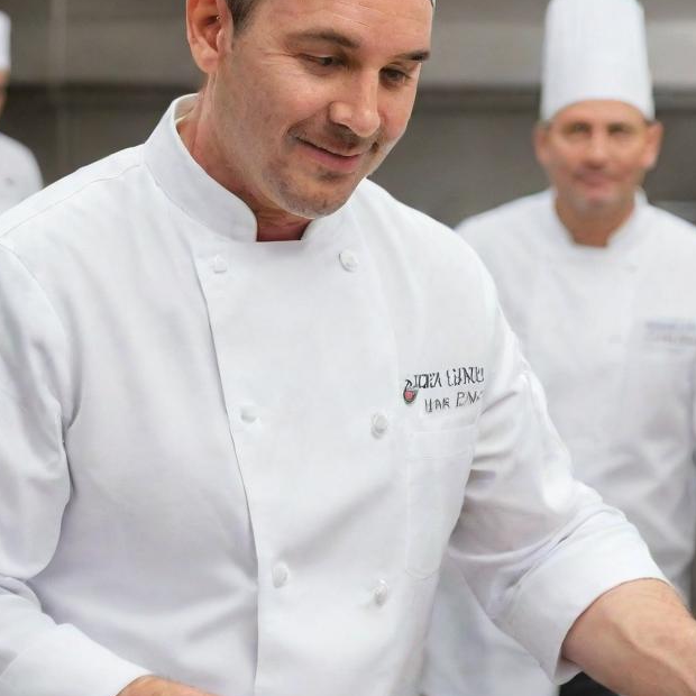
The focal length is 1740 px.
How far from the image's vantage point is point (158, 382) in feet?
4.85

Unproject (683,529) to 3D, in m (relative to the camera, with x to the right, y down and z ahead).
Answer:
(0.64, 0.34, 3.30)

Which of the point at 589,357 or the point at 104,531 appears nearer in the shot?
the point at 104,531

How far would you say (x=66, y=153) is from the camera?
18.4 ft

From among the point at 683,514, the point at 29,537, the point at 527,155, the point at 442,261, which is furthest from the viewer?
the point at 527,155

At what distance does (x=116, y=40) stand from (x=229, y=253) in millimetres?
3982

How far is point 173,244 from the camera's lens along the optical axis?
5.03 ft

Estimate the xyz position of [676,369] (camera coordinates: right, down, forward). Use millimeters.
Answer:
(617, 41, 3264)

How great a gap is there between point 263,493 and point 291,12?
1.32 feet

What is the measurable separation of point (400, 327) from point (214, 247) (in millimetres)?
208

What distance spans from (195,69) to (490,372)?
3.62 m

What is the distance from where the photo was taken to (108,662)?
130 centimetres

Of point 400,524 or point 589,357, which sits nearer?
point 400,524

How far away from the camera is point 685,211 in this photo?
15.7 ft

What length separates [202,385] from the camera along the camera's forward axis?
4.91ft

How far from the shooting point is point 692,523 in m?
3.32

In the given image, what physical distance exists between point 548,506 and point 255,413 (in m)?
0.36

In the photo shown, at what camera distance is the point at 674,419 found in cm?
328

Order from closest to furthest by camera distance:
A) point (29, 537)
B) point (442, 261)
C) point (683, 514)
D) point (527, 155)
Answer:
point (29, 537)
point (442, 261)
point (683, 514)
point (527, 155)

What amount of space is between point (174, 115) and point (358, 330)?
26 cm

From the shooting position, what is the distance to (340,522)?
1537 millimetres

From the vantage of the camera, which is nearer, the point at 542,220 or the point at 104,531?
the point at 104,531

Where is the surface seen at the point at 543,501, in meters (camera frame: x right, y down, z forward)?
(0.19, 0.15, 1.70)
